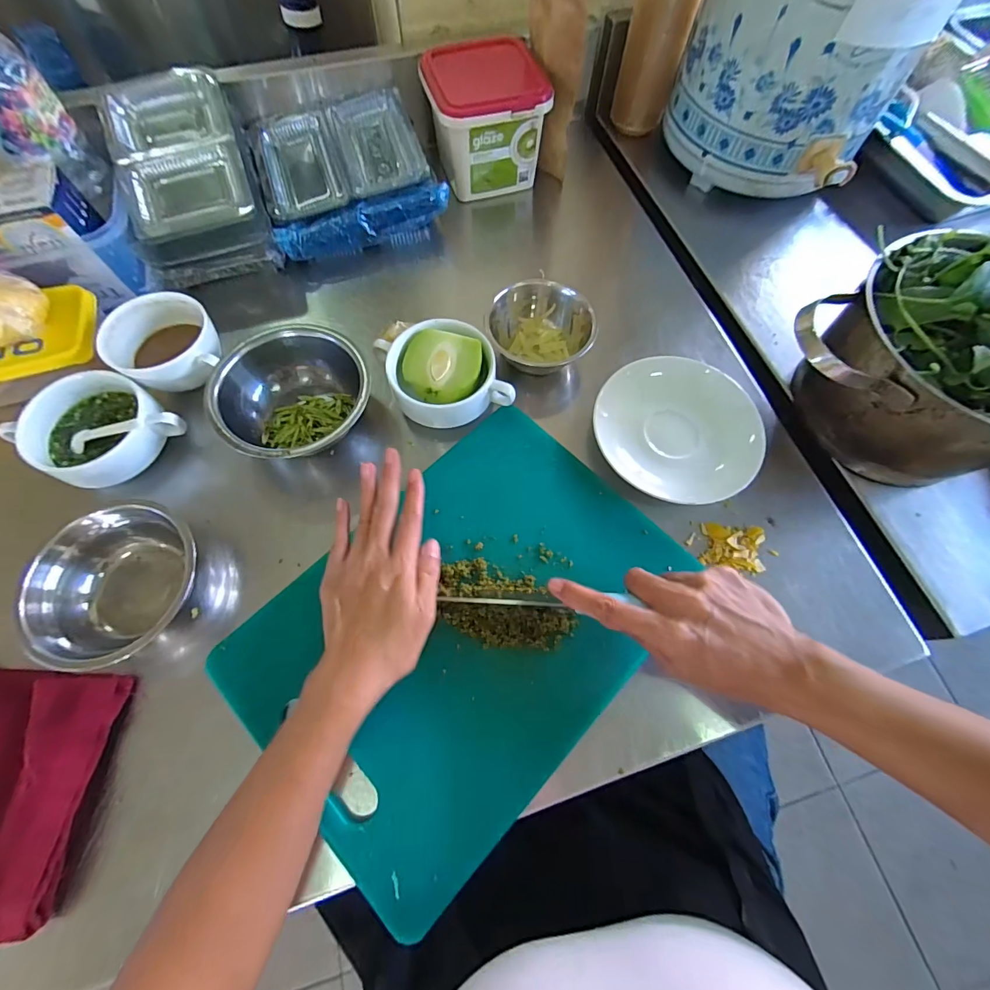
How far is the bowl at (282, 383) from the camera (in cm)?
40.6
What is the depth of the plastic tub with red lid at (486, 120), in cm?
53.0
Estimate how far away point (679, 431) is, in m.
0.394
